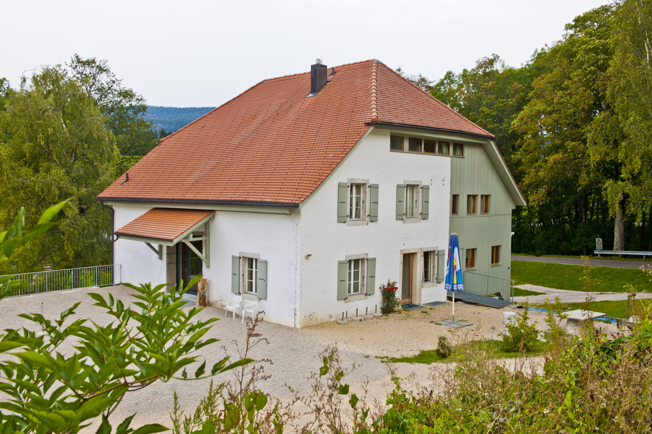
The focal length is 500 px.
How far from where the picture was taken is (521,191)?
3536cm

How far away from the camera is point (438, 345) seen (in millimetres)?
10640

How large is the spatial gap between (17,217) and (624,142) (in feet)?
92.7

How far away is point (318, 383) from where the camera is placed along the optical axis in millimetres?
4975

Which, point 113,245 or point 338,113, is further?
point 113,245

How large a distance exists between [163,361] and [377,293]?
545 inches

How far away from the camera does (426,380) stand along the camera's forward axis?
8.68m

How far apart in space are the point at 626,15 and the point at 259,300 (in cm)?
2382

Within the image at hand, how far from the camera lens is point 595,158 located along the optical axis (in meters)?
27.5

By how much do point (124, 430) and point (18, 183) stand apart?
2433 cm

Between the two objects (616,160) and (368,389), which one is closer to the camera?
(368,389)

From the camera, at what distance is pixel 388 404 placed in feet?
17.9

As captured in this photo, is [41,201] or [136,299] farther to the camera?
[41,201]

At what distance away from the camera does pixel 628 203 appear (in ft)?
90.8

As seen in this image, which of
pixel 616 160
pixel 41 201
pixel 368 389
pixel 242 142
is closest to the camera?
pixel 368 389

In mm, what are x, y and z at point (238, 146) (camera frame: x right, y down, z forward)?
(-3030, -2456, 17242)

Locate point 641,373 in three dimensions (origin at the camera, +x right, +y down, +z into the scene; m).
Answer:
(2.40, 1.20, 3.78)

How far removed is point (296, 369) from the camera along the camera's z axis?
395 inches

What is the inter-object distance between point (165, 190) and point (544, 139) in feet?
85.5

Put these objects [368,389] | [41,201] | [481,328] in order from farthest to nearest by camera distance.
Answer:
[41,201], [481,328], [368,389]

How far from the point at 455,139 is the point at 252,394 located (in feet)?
51.0

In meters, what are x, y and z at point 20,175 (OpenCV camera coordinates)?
(-13.91, -1.88, 22.59)

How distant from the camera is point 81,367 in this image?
188 centimetres
